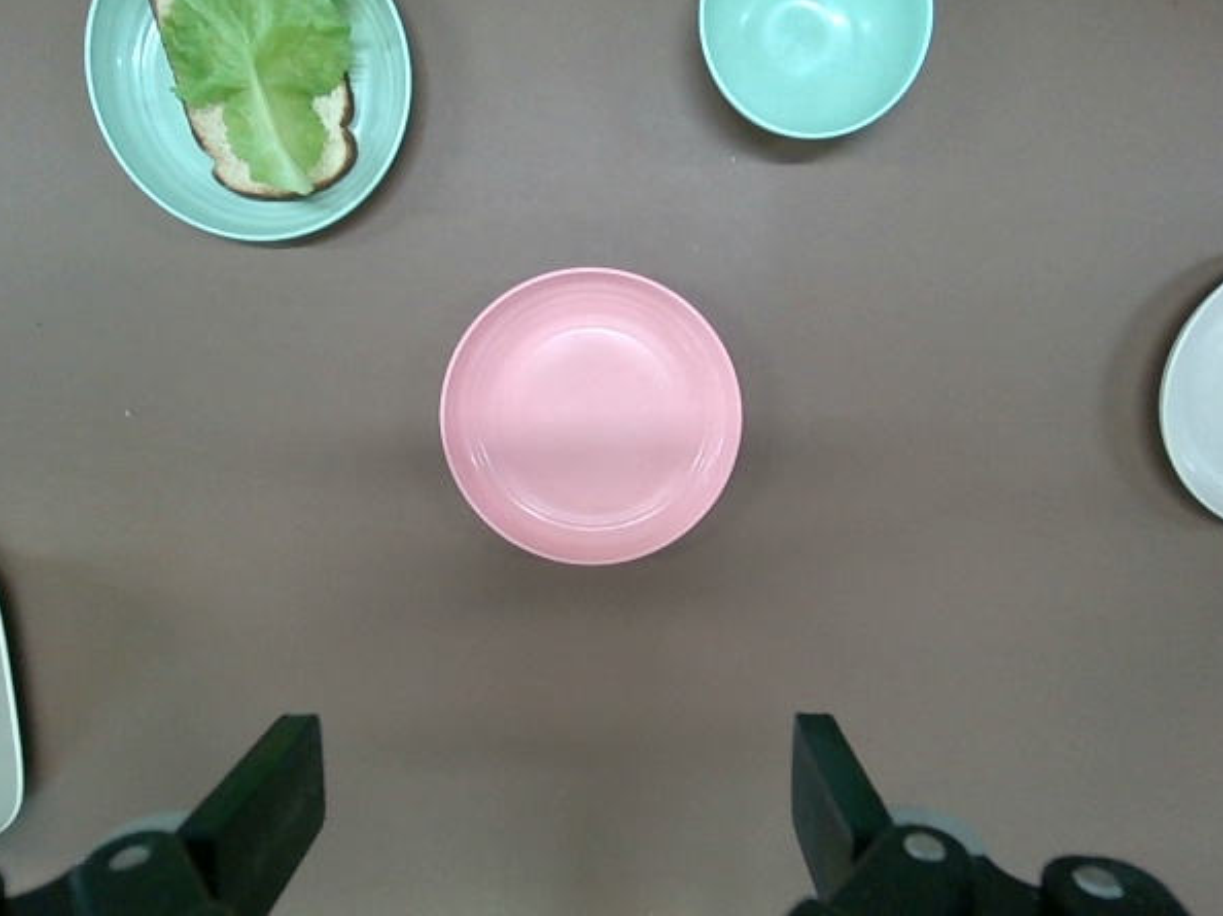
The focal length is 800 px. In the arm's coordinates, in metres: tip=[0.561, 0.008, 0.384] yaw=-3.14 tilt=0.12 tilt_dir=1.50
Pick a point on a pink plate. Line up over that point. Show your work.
Pink plate: pixel (591, 416)
Going straight down, the gripper lands at: (599, 404)
Gap right in the picture ~ -0.005 m
Gap up in the picture ~ -0.008 m
Picture right, in the arm's axes = (cos(yaw), sin(yaw)) = (cos(-3.14), sin(-3.14)) = (-1.000, -0.002)
Picture up, in the arm's axes = (-sin(yaw), cos(yaw)) = (0.002, -1.000)
Move = gap right * picture right + gap up * picture up = -0.005 * (-1.000, -0.002) + (-0.008) * (0.002, -1.000) = (0.005, 0.008) m
Target = tip + move = (0.561, 0.008) + (0.005, 0.008) = (0.566, 0.016) m
Length of the move = sqrt(0.005**2 + 0.008**2) = 0.009 m
Lined up before the move (within 0.02 m)? 0.009 < 0.02, so yes
